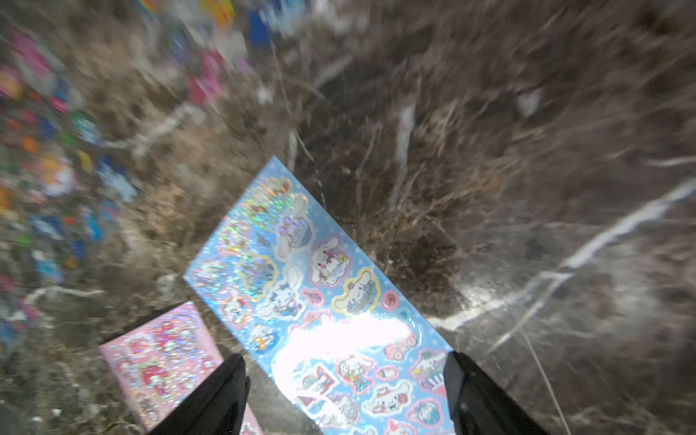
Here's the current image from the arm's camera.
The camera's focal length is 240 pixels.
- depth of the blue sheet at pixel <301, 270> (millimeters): 125
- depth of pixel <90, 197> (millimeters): 143
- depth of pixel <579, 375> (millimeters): 108
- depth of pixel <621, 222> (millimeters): 95
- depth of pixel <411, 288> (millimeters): 116
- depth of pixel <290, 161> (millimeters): 116
